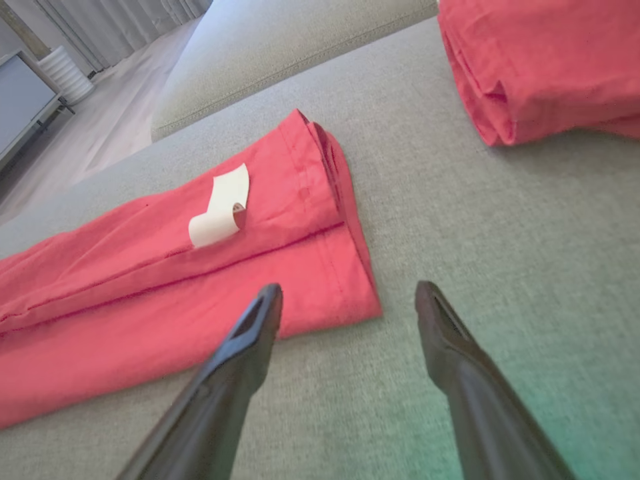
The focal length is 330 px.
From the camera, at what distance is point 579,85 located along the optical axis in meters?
0.125

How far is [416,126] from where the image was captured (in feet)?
0.643

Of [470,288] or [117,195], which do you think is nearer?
[470,288]

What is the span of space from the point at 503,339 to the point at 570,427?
3.2 centimetres

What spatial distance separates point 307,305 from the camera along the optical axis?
0.137m

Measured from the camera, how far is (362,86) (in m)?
0.255

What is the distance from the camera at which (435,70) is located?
23.1 cm

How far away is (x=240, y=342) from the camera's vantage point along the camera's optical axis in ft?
0.262

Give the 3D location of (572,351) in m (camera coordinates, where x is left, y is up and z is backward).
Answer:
(-0.084, -0.037, -0.100)

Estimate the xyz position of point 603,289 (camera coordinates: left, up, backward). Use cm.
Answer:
(-10.0, -1.7, -10.7)

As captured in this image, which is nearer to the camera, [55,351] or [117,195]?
[55,351]

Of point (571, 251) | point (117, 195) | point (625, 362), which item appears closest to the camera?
point (625, 362)

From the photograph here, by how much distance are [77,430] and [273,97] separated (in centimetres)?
28.5

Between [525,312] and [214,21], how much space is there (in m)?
0.844

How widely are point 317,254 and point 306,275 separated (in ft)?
0.038

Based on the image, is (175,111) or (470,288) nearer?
(470,288)

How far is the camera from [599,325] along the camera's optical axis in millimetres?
101

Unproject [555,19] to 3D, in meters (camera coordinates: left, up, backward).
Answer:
(-0.108, 0.102, -0.146)

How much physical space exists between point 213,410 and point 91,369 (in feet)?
0.452

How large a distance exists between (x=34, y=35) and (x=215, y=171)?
3631mm

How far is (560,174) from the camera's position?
140mm

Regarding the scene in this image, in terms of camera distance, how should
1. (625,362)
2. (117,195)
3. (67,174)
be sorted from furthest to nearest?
(67,174) > (117,195) > (625,362)

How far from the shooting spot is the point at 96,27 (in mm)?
3208
